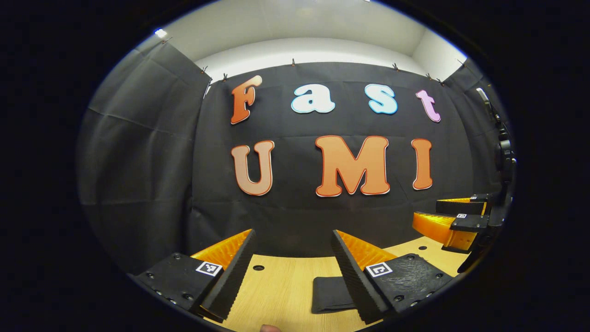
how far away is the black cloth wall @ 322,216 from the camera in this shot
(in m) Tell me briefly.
Roughly 0.631 meters from the viewpoint.
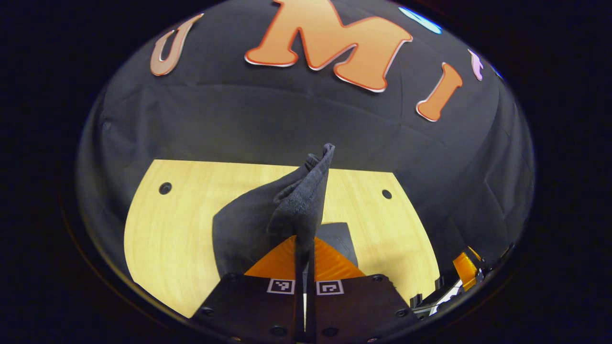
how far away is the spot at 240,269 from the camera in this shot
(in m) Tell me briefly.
Roughly 0.247 meters from the viewpoint.
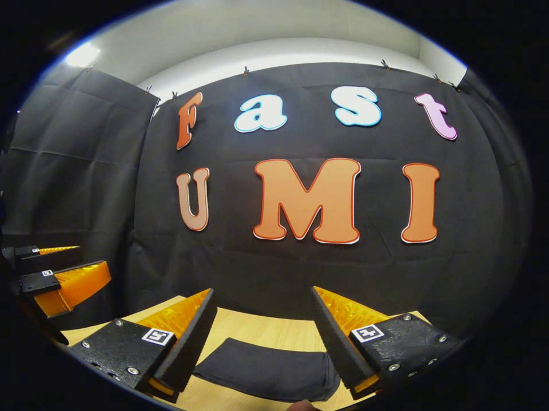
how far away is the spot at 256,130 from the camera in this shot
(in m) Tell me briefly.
Roughly 0.656 meters from the viewpoint.
